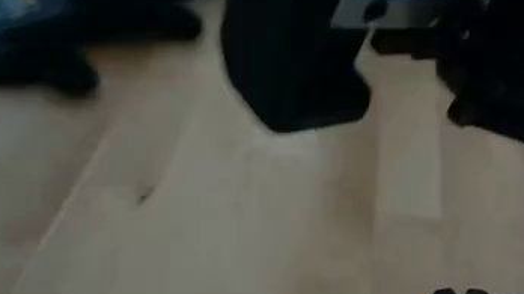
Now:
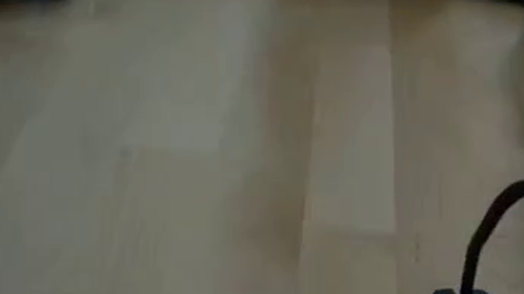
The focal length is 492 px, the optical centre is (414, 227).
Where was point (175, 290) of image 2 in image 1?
[290, 246]
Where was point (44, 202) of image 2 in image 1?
[199, 183]
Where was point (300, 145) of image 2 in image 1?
[371, 153]
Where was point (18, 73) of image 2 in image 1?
[173, 94]
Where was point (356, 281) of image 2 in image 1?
[412, 249]
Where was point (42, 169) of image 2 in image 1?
[196, 161]
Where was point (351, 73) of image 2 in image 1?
[406, 102]
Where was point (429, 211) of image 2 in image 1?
[465, 205]
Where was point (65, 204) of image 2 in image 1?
[213, 185]
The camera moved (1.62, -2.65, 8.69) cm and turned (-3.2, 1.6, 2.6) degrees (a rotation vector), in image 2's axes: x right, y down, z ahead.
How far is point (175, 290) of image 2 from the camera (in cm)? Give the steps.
Same point in image 1: (290, 246)
Lens distortion: small
Corrected for the turn = (290, 246) rotated by (3.2, -1.6, -2.6) degrees = (276, 225)
Parallax in x = 276 - 175 = 101 px
Pixels from centre = 276 - 414 = -138 px
Depth = (focal length × move right - pixels from centre × move ahead) / parallax = (492 × 1.62 - (-138) × 8.69) / 101 = (797.04 - (-1199.22)) / 101 = 1996.26 / 101 = 19.8 cm
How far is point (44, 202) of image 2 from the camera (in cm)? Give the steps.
Same point in image 1: (199, 183)
Lens distortion: too large to triangulate
Depth by eye ≈ 20.5 cm
